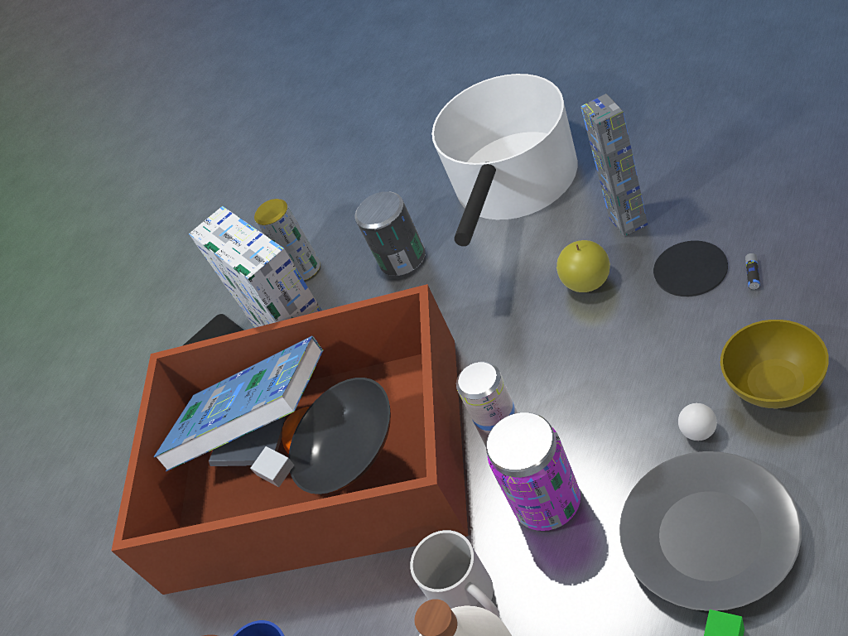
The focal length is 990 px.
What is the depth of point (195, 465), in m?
1.35
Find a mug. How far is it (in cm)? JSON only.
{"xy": [448, 568], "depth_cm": 112.8}
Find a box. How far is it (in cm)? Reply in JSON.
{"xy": [253, 269], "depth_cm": 125.9}
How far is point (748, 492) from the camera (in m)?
1.07
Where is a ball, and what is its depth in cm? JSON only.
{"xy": [697, 421], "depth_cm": 110.8}
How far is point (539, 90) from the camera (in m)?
1.50
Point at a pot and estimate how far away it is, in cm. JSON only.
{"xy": [500, 133], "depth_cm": 158.9}
